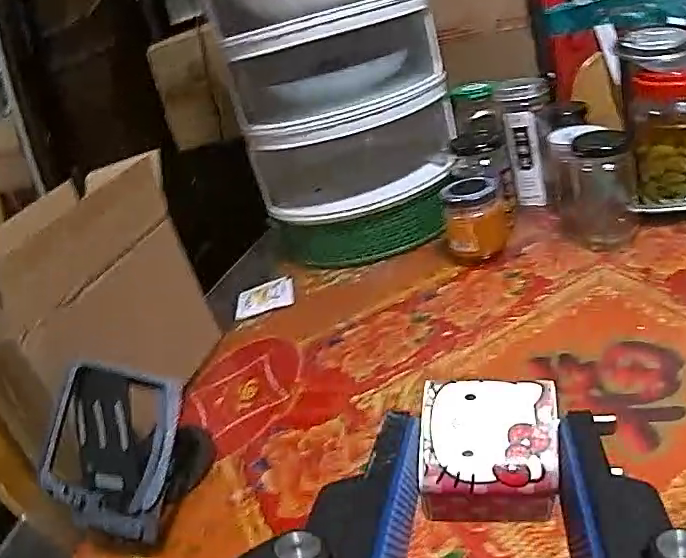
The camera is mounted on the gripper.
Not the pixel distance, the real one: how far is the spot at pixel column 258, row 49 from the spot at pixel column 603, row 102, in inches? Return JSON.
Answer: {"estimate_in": 25.3}
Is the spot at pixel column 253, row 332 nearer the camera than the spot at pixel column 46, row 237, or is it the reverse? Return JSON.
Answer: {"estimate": "spot at pixel column 46, row 237"}
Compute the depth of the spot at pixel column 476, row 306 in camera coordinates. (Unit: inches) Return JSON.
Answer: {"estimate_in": 22.1}
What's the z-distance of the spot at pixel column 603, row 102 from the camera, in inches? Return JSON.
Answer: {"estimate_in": 38.0}
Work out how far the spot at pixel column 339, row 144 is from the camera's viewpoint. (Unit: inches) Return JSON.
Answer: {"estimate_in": 26.0}
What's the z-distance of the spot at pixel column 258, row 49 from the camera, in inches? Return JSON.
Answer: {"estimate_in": 24.6}
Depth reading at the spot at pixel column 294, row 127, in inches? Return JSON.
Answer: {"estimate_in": 25.8}
